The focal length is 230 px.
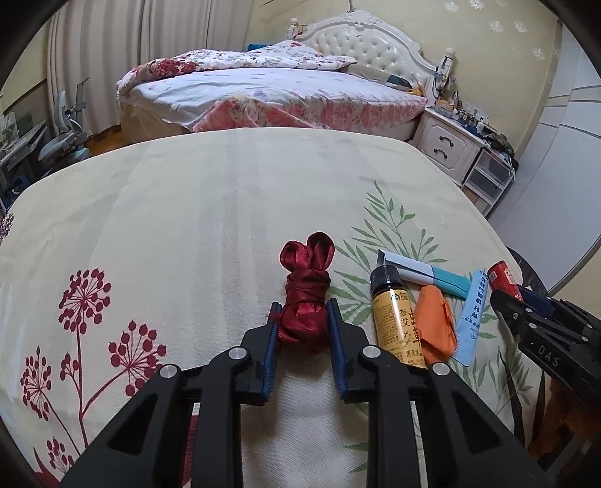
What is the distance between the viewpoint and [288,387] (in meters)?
0.10

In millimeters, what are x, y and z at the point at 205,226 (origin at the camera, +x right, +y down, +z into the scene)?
(-74, -20, 163)

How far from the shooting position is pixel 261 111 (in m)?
0.44

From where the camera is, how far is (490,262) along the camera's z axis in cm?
18.9

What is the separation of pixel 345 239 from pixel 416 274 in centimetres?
6.1

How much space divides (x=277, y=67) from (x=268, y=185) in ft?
4.70

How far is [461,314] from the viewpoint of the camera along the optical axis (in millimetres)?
142

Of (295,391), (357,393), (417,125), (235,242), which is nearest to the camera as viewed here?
(357,393)

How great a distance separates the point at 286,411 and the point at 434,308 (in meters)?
0.11

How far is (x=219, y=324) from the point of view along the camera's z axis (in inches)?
4.68

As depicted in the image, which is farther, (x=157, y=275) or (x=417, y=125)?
(x=417, y=125)

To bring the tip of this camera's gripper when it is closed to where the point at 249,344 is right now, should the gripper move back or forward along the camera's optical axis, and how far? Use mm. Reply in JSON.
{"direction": "back", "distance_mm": 46}

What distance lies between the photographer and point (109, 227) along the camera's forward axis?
146 millimetres

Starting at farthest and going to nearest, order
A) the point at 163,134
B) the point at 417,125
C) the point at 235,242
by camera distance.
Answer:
the point at 417,125, the point at 163,134, the point at 235,242

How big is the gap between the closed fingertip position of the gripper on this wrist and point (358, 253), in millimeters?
65

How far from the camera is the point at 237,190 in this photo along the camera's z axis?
0.20 meters

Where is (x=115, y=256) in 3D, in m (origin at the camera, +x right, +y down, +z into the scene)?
(-0.142, 0.003, 0.131)

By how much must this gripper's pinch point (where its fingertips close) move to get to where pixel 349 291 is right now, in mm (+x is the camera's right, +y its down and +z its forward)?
(30, -9, 16)

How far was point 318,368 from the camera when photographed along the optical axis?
11.1 centimetres

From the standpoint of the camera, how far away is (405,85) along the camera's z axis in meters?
1.40

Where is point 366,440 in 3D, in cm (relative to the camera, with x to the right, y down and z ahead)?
(3.3, 9.8, 8.7)

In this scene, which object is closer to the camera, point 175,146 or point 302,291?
point 302,291

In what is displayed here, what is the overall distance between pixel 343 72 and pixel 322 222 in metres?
2.05

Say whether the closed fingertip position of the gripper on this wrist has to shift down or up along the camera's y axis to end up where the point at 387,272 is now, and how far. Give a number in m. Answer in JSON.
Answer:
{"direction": "up", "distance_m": 0.022}

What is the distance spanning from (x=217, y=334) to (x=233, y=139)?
0.798ft

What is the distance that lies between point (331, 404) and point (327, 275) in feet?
0.23

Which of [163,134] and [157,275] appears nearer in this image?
[157,275]
